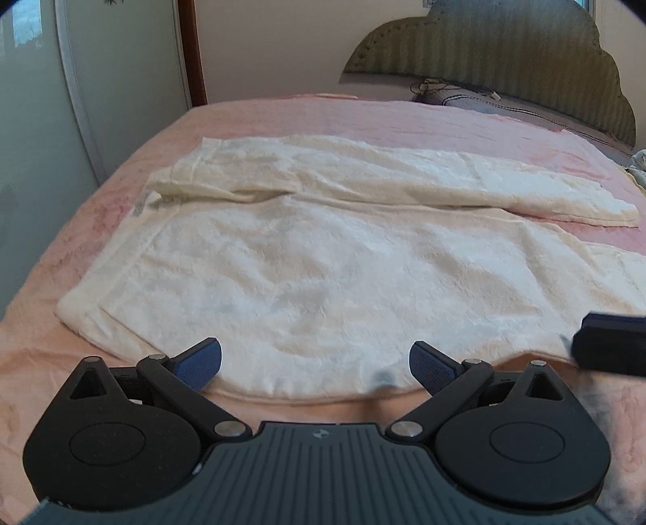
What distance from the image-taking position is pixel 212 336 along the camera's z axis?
0.197 meters

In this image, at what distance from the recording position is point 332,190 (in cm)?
31.5

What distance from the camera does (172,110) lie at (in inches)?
46.64

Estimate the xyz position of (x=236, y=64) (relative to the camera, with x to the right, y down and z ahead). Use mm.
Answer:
(-447, -1082, 1262)

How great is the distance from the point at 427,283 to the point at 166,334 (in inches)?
8.28

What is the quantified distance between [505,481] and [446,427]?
0.070ft

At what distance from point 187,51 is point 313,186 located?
150.6 cm

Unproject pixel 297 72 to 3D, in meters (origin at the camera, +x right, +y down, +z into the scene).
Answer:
(-0.122, -1.016, 1.299)

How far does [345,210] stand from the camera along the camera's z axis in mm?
307

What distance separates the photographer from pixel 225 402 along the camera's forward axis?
16.5 cm

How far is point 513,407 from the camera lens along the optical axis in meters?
0.060

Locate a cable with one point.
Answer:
(464, 96)

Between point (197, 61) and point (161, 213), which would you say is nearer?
point (161, 213)

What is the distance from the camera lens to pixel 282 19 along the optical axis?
3.568 feet

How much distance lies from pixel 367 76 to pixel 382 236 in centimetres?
139.2

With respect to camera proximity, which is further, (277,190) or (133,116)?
(133,116)

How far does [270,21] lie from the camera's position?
1096 millimetres

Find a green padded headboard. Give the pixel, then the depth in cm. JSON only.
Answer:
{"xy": [505, 53], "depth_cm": 103.9}

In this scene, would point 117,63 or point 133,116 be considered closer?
point 117,63

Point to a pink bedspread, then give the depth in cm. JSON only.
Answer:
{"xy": [363, 117], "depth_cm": 57.5}
